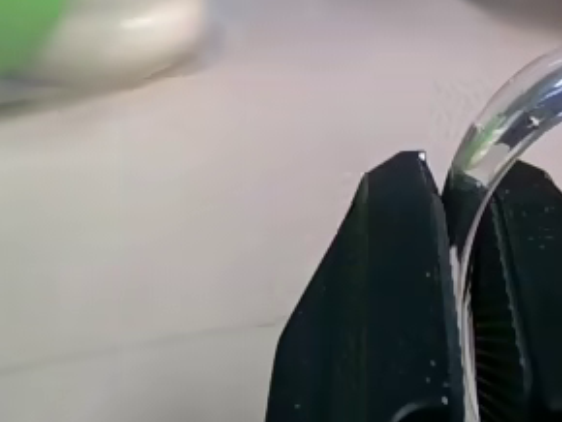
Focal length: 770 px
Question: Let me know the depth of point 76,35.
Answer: approx. 10.3 inches

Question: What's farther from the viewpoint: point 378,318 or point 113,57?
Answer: point 113,57

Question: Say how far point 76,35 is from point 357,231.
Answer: approx. 8.3 inches

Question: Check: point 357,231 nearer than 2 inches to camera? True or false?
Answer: false

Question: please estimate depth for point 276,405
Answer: approx. 2.5 inches

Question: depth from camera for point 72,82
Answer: approx. 10.8 inches

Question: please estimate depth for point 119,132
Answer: approx. 10.0 inches

